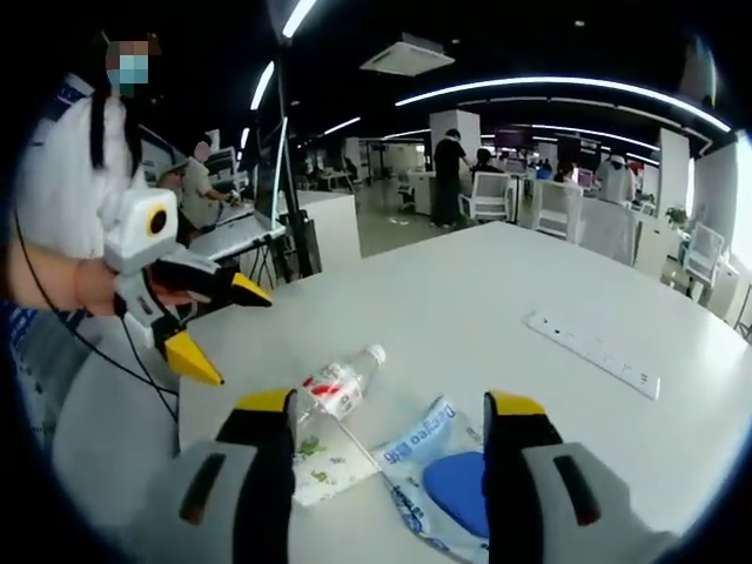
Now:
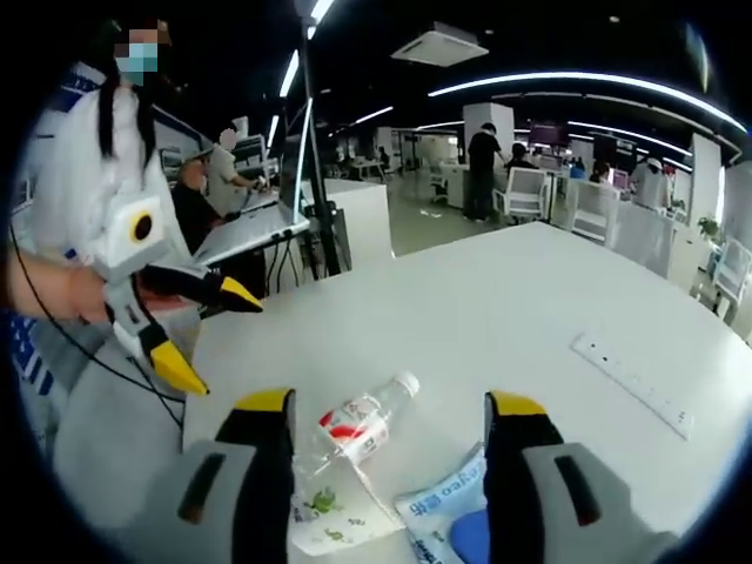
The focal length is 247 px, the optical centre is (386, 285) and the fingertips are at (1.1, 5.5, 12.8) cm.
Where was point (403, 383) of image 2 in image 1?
[372, 353]
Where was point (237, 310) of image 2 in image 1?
[246, 304]
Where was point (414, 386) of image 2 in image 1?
[381, 356]
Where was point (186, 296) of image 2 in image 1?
[195, 291]
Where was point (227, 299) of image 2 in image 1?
[237, 293]
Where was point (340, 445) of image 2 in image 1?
[319, 400]
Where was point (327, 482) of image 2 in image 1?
[311, 432]
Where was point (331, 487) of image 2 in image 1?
[315, 434]
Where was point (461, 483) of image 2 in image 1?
[427, 432]
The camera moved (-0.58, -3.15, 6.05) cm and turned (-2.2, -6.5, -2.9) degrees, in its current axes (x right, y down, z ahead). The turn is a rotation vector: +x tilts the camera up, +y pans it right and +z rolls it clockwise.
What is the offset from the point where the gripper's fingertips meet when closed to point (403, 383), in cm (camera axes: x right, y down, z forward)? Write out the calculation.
Same point in image 1: (372, 353)
Lens distortion: too large to triangulate
Estimated depth: about 25.0 cm
Right of the camera: about 1.8 cm
Down from the camera: about 10.5 cm
Offset = (right, down, depth) - fingertips = (1.8, 10.5, 25.0) - (1.1, 5.5, 12.8) = (0.7, 5.0, 12.2) cm
Between the fingers? no
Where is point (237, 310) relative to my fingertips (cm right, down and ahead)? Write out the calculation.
Same point in image 1: (246, 304)
Lens distortion: too large to triangulate
Estimated depth: about 20.9 cm
Right of the camera: about -14.6 cm
Down from the camera: about 2.5 cm
Offset = (right, down, depth) - fingertips = (-14.6, 2.5, 20.9) - (1.1, 5.5, 12.8) = (-15.7, -3.0, 8.1) cm
Between the fingers? no
